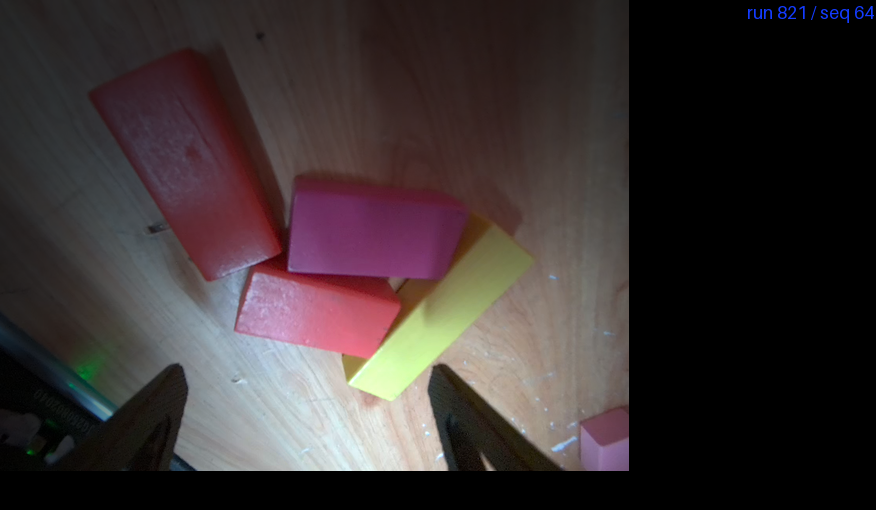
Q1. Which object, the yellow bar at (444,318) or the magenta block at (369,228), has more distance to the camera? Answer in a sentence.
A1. Checking the yellow bar at (444,318) against the magenta block at (369,228), the farther from the camera turns out to be the yellow bar.

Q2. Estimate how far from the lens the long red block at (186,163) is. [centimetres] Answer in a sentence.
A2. Relative to the camera, the long red block at (186,163) sits at a depth of 7.4 centimetres.

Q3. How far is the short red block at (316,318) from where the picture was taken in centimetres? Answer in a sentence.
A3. The camera sees the short red block at (316,318) at a depth of 10.4 centimetres.

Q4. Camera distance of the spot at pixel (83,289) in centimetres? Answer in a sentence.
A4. In this image, the depth of the spot at pixel (83,289) is roughly 10.0 centimetres.

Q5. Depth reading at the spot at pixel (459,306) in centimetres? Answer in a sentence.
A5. From the viewpoint of this photo, the spot at pixel (459,306) is 11.3 centimetres away.

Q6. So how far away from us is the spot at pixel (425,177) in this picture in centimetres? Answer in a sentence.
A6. Seen from the camera, the spot at pixel (425,177) lies at a depth of 10.0 centimetres.

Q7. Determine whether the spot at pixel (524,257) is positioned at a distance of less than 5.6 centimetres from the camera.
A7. No

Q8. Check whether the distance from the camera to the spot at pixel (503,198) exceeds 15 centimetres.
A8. No

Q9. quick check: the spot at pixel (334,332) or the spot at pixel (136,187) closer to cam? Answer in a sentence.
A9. Looking at the spot at pixel (334,332) and the spot at pixel (136,187), the camera sits closer to the spot at pixel (136,187).

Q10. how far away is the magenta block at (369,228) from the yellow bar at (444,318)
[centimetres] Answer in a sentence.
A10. The distance of the yellow bar at (444,318) from the magenta block at (369,228) is about 5.5 centimetres.

